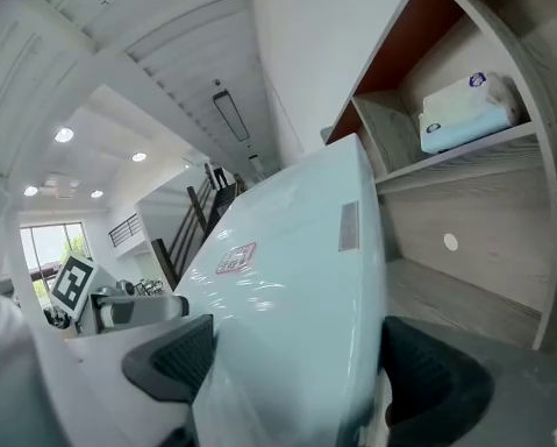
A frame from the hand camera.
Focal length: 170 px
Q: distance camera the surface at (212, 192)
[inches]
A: It's roughly 228.2 inches from the lens.
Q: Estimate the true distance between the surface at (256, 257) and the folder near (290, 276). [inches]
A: Around 1.3 inches.
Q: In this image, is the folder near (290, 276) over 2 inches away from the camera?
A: yes
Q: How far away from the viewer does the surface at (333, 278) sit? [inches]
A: 3.0 inches or so.
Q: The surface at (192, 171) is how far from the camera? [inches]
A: Around 207.4 inches.
